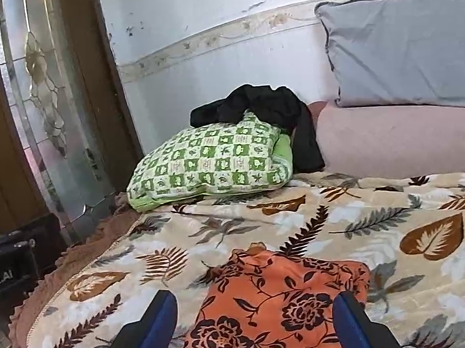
which is deeper the black garment at (277, 108) or the orange garment at (261, 339)
Answer: The black garment
Please tell me the depth of the grey pillow at (426, 49) as seen from the camera. I need it in inches. Roughly is fine.
Answer: 26 inches
Can u tell how long the green patterned cushion at (242, 157) is
I need it in inches. Roughly is fine.
Answer: 19 inches
In this picture, how far from the camera is the green patterned cushion at (242, 157) in inches? Roughly is fine.
Answer: 31 inches
